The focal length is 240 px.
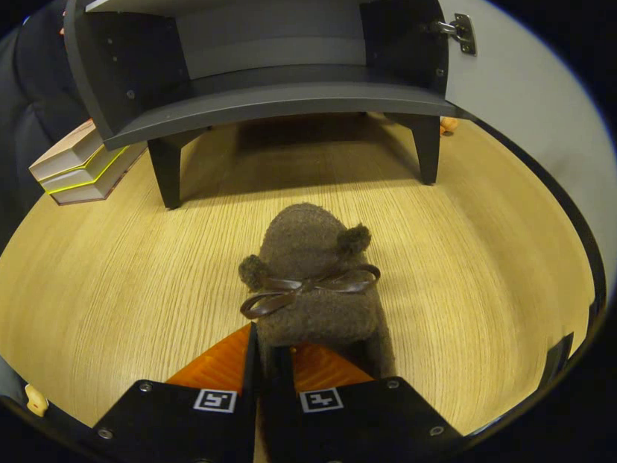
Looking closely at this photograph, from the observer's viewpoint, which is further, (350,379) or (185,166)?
(185,166)

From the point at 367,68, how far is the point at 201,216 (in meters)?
0.364

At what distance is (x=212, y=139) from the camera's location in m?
0.365

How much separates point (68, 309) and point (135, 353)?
0.120m

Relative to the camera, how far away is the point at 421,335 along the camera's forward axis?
156 millimetres

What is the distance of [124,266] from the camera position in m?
0.192

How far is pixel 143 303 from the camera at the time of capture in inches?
6.56

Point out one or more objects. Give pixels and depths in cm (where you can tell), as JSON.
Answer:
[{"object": "wooden tabletop", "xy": [103, 279], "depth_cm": 18.0}, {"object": "dark shoe cabinet", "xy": [268, 103], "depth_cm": 15.6}, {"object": "fuzzy brown shoe", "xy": [311, 279]}]

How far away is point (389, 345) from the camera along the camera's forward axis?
0.152 m

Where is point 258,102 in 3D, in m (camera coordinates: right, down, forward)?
(-0.033, -0.111, 0.157)

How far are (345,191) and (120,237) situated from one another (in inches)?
10.31

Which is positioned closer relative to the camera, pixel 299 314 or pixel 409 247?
pixel 299 314

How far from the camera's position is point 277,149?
1.050 ft

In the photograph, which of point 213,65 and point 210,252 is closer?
point 210,252

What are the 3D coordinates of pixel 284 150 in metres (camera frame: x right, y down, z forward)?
(-0.030, -0.128, 0.318)

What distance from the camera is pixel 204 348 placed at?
0.144 m

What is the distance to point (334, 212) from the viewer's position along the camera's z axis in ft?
0.781

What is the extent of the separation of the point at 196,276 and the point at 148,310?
56 mm
